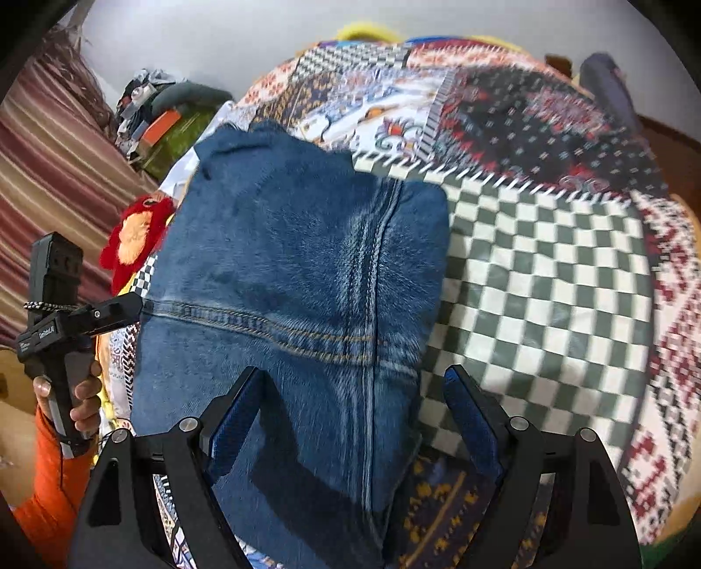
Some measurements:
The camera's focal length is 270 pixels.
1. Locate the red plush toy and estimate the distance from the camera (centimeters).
(136,232), 50cm
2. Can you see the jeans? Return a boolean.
True
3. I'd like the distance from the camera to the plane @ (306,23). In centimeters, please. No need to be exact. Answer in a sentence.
I'd need a view that shows the plane, and this one doesn't.
